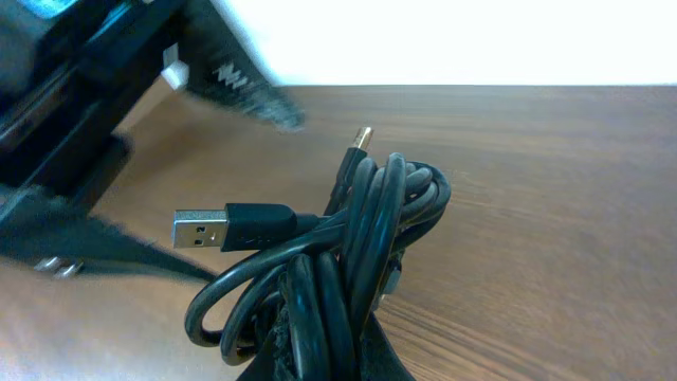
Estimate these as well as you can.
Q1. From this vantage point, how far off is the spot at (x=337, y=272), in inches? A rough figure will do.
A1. Looks like 3 in.

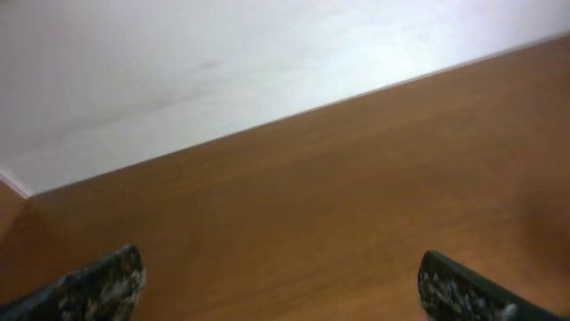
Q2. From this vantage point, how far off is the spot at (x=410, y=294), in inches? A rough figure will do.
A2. Looks like 14 in.

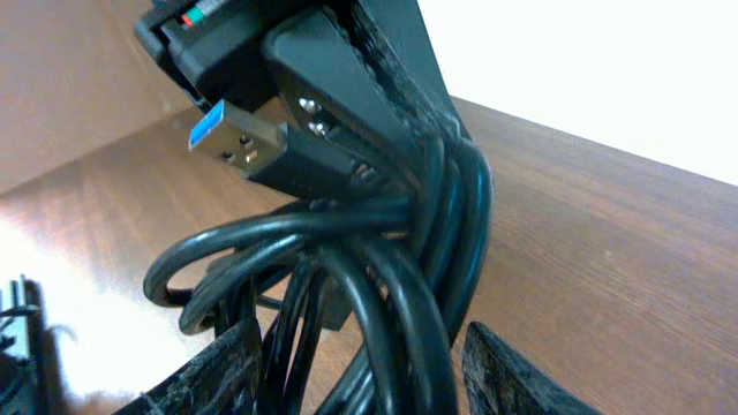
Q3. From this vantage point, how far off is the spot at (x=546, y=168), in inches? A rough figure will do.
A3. Looks like 21 in.

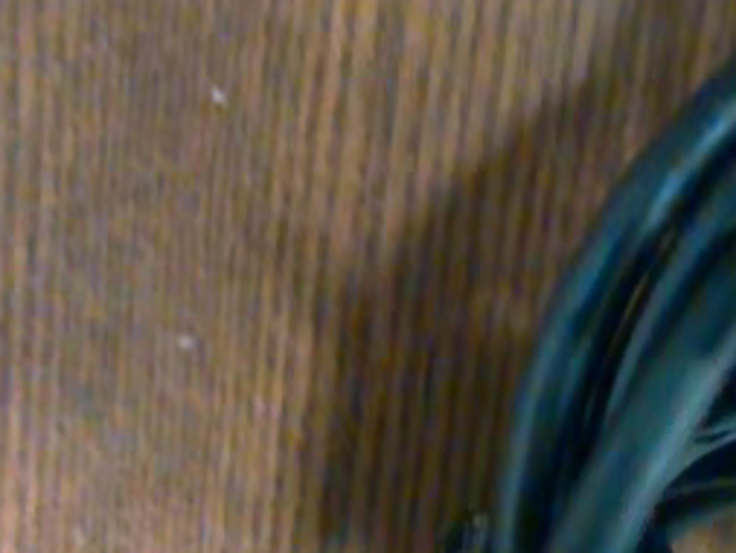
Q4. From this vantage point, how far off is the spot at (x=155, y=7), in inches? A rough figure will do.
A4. Looks like 4 in.

